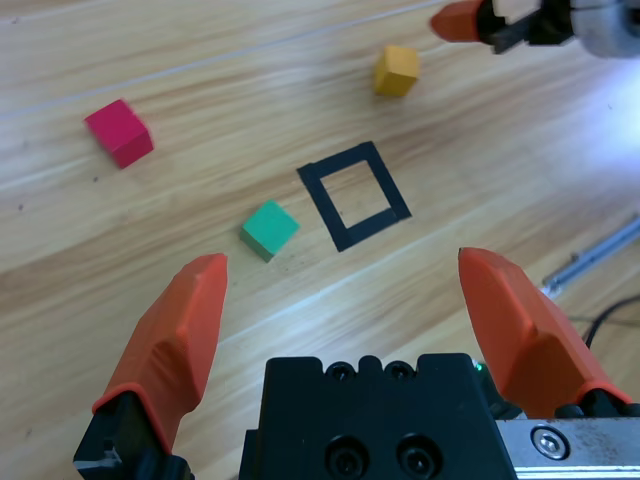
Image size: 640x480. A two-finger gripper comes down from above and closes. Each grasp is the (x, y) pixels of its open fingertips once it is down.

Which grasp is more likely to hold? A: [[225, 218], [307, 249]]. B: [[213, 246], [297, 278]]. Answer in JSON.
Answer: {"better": "A", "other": "slips"}

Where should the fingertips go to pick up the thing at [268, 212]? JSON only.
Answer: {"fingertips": [[244, 214], [290, 255]]}

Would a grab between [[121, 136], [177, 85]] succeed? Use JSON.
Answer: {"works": false, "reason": "finger_hits_object"}

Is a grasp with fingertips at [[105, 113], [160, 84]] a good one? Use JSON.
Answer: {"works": false, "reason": "slips"}

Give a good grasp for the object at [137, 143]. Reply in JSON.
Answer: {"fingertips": [[94, 157], [150, 124]]}

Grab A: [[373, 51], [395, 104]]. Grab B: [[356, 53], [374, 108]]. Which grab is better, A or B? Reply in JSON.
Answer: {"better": "A", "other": "slips"}

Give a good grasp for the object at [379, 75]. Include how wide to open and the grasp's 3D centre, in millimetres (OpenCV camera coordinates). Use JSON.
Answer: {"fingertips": [[372, 54], [411, 101]], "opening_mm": 76, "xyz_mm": [90, -204, 483]}

